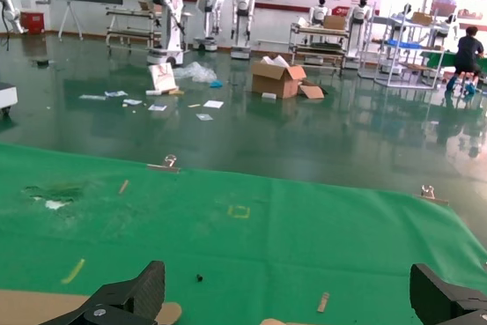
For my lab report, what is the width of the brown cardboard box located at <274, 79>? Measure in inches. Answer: 14.3 in
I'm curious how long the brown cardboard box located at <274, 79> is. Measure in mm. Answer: 567 mm
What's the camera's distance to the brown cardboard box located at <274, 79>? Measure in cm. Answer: 422.3 cm
